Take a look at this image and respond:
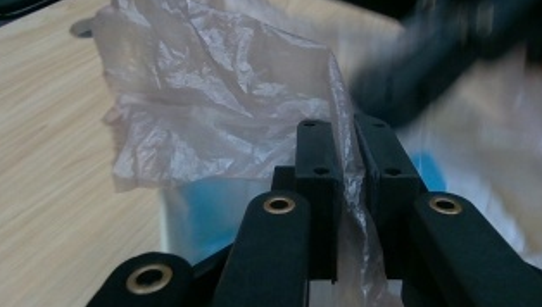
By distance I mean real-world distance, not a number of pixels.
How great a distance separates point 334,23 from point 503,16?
0.412 metres

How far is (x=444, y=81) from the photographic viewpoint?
10.8 cm

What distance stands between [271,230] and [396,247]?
3.0cm

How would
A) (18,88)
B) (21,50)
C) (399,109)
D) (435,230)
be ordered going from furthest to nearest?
(21,50), (18,88), (399,109), (435,230)

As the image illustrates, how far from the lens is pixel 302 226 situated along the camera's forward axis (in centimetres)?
6.6

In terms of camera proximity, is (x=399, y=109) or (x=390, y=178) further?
(x=399, y=109)

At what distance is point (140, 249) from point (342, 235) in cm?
24.5

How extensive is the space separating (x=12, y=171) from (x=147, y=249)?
148 millimetres

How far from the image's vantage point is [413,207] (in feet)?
0.230

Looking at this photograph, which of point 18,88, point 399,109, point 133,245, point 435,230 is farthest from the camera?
point 18,88

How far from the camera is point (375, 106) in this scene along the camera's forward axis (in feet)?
0.349

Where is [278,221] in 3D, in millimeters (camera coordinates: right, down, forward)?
(2, 12, 68)

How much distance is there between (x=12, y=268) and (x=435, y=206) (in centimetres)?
31.1

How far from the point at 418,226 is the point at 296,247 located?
2.4 centimetres

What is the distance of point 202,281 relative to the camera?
65 mm

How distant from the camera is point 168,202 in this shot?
30.8 cm

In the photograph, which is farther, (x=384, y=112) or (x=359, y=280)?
(x=384, y=112)

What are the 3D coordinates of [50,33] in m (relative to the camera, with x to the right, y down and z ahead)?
(-0.269, -0.148, 0.477)

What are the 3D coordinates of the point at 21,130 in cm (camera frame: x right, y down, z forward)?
(-23.3, -2.3, 37.3)

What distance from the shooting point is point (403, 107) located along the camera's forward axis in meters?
0.104

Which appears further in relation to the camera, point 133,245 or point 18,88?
point 18,88

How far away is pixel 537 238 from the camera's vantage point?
0.282 meters

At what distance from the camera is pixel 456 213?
6.8 cm
